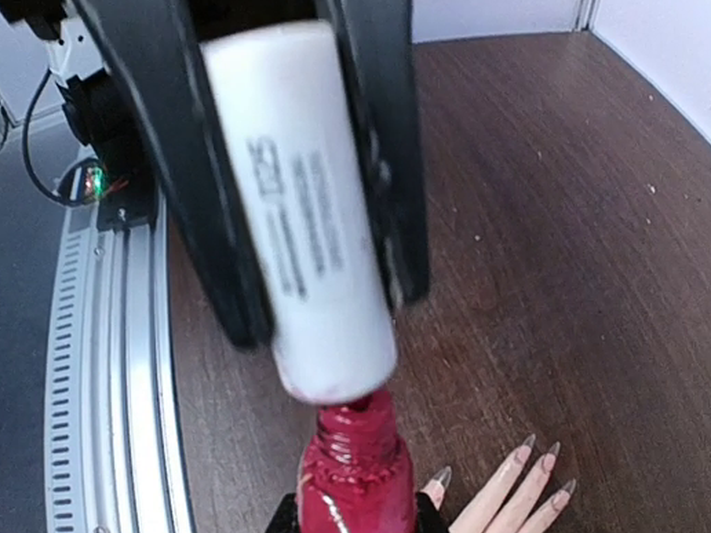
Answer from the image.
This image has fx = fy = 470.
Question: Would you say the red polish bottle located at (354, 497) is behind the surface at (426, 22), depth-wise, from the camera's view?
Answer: No.

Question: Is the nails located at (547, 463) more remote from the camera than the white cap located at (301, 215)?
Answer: Yes.

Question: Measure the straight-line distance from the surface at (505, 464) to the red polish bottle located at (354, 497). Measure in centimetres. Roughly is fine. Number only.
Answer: 25

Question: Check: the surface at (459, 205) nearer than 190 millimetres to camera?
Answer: No.

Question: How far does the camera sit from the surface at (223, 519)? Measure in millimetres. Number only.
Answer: 291

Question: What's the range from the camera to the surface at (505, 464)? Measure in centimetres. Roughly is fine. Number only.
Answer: 27

